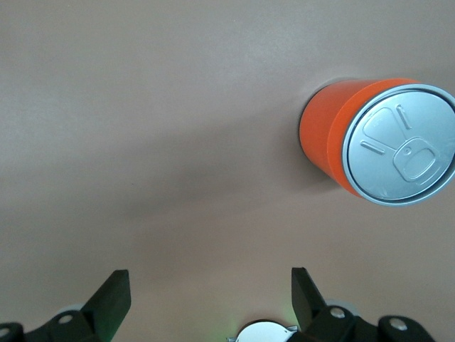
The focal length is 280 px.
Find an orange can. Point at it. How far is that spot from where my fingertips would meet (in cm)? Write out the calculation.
Where the fingertips would meet: at (211, 272), depth ≈ 16.4 cm
Orange can: at (379, 135), depth ≈ 35.9 cm
Forward = object depth - fingertip depth = 35.9 - 16.4 = 19.5 cm
Right of the fingertips ≈ 20.9 cm
Down from the fingertips ≈ -10.7 cm
Distance = sqrt(forward^2 + right^2 + down^2) = sqrt(19.5^2 + 20.9^2 + (-10.7)^2) = 30.5 cm
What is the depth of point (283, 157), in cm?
57.7
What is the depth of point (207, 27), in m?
0.505
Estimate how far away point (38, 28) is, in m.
0.505
